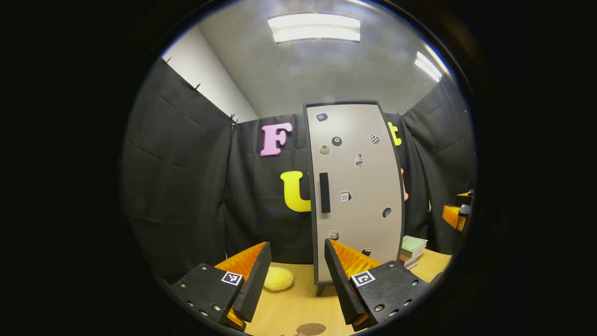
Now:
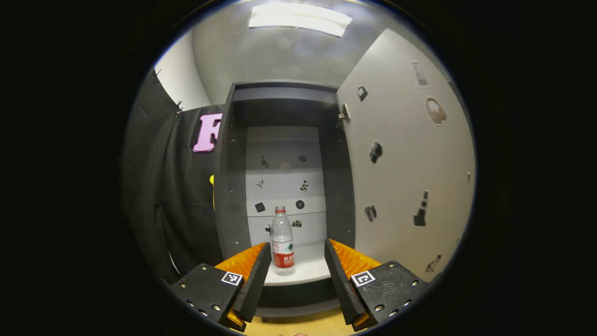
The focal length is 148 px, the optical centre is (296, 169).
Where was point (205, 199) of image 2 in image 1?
[278, 195]
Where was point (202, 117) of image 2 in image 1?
[264, 127]
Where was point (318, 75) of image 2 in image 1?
[351, 79]
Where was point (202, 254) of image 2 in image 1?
[269, 242]
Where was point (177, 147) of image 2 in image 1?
[242, 152]
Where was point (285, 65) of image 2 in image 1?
[319, 73]
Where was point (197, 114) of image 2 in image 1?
[257, 124]
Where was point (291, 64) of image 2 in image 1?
[325, 71]
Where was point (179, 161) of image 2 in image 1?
[246, 164]
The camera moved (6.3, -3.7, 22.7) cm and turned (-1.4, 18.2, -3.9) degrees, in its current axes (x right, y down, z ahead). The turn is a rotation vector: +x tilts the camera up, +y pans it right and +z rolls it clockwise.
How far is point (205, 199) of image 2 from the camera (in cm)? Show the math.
In image 1: (278, 195)
Lens distortion: too large to triangulate
Depth ≈ 77.5 cm
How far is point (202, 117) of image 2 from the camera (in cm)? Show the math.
In image 1: (264, 127)
Lens distortion: too large to triangulate
Depth ≈ 96.0 cm
